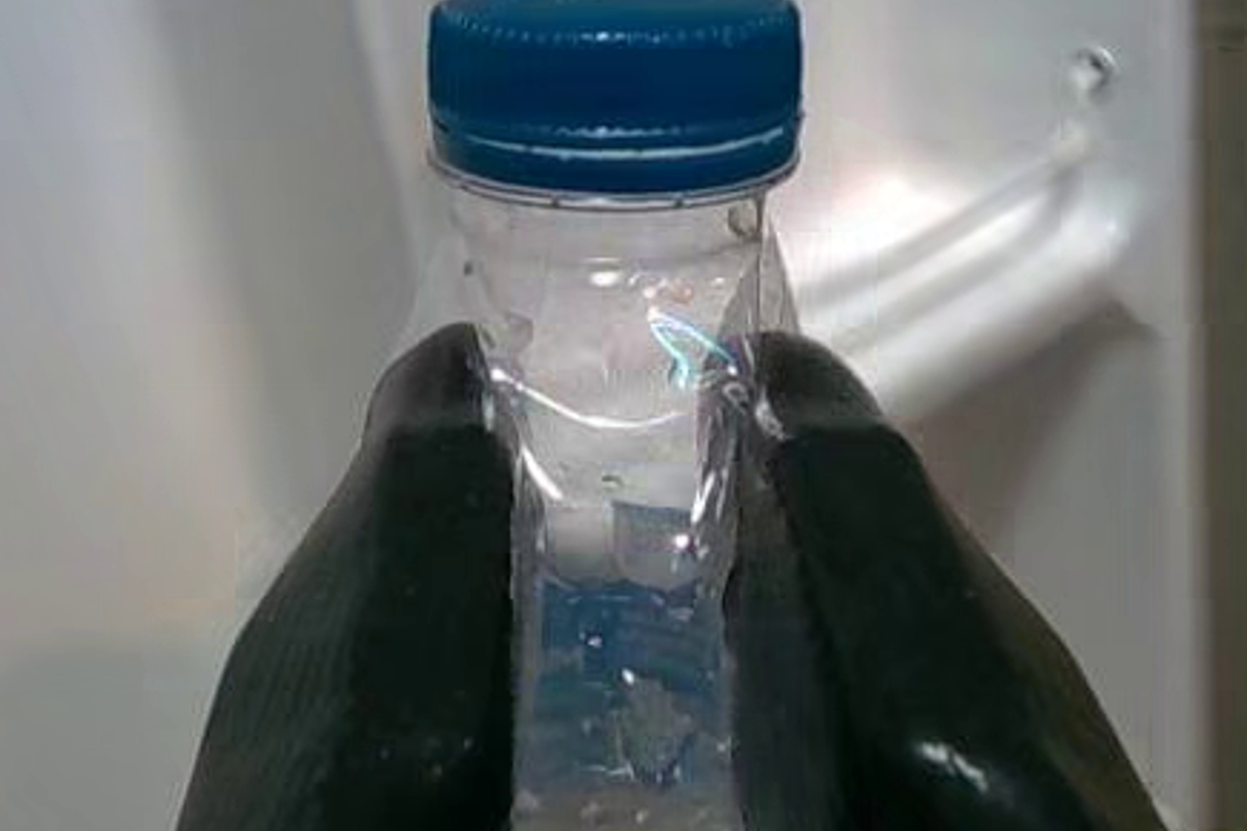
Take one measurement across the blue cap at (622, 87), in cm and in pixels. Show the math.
True span ≈ 2.8 cm
Edge pixels: (428, 87), (801, 87)
Apparent span = 801 − 428 = 373 px
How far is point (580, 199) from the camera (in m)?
0.084
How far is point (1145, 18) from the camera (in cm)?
23.9
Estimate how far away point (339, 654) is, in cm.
6.3
